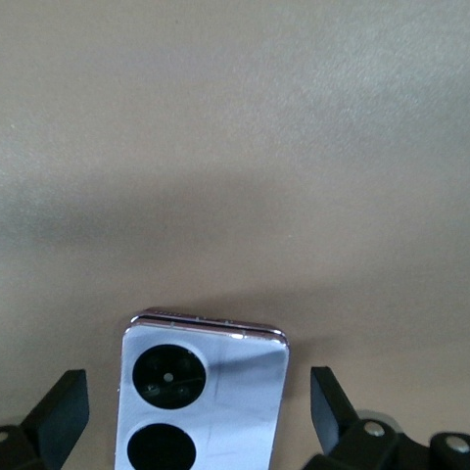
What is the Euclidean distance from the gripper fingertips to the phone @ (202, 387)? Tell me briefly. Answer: The phone @ (202, 387) sits 0.007 m from the gripper's fingertips.
